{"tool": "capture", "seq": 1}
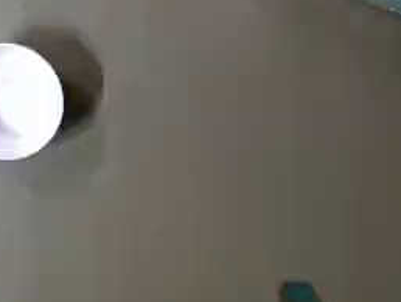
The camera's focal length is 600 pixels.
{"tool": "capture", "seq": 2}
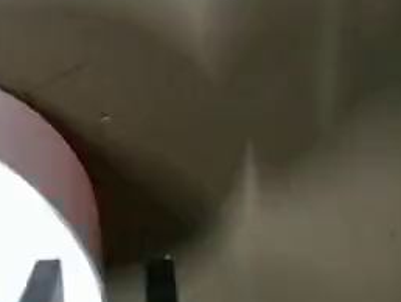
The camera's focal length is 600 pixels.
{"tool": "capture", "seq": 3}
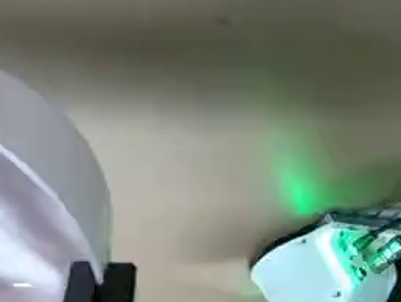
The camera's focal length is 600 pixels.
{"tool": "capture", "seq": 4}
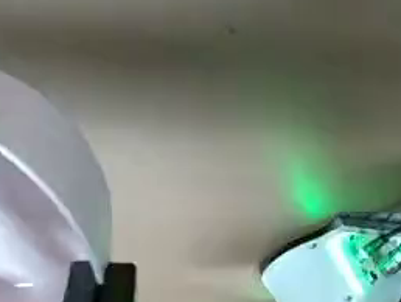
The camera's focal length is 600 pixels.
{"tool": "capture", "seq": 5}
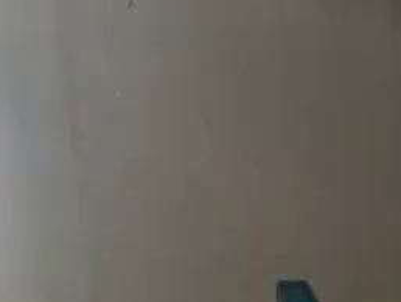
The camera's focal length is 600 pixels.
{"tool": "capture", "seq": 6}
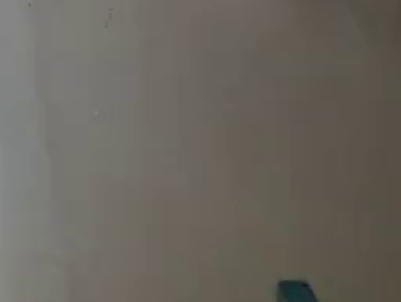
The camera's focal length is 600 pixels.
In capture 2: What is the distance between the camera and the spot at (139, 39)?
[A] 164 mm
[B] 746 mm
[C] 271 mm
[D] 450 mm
A

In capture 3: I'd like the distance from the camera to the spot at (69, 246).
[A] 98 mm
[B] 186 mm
B

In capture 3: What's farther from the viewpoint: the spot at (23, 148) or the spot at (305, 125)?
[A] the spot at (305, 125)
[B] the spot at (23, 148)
A

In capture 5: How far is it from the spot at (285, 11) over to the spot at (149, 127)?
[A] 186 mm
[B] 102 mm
A

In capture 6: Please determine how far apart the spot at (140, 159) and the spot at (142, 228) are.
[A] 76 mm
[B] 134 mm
A

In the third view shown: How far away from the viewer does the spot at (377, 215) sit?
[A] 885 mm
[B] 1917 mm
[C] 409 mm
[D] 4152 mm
A

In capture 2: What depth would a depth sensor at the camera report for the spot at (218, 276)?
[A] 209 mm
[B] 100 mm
A

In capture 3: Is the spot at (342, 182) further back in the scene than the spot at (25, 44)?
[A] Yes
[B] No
A

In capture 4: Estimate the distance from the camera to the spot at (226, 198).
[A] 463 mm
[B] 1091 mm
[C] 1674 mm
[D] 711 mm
D

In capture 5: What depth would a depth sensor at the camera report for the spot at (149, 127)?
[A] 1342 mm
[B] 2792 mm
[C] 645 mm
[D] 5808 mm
C

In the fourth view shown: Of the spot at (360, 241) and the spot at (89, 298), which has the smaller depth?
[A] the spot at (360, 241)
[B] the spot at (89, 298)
B

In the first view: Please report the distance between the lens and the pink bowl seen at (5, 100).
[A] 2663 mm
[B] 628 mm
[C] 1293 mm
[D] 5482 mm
B

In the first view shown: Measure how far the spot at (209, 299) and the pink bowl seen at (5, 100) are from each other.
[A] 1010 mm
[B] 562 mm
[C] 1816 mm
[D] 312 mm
D

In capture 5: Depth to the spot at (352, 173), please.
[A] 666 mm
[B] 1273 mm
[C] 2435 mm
A

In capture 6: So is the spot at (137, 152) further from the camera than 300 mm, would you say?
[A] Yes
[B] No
A

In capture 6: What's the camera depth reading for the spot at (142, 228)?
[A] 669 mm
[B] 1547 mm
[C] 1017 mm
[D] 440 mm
A

